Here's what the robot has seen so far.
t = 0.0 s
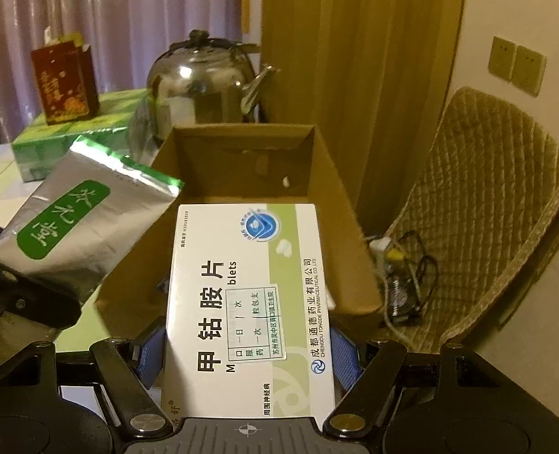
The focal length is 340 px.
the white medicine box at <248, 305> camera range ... 13.2 centimetres.
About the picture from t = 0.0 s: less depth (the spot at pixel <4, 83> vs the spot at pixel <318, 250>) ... The spot at pixel <318, 250>.
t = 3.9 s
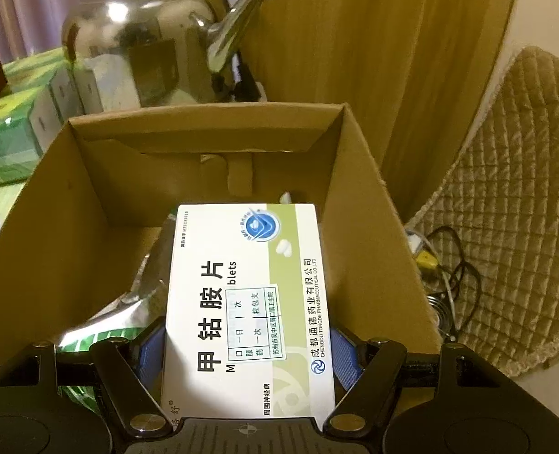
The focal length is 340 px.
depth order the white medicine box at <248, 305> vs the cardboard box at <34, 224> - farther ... The cardboard box.
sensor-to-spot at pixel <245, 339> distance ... 12.4 centimetres.
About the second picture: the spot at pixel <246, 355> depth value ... 12.0 centimetres.
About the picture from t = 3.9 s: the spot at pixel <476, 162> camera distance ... 55.6 centimetres.
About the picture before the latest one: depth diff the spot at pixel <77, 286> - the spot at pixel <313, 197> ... -38.9 centimetres.
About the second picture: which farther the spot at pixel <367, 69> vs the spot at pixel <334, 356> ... The spot at pixel <367, 69>.
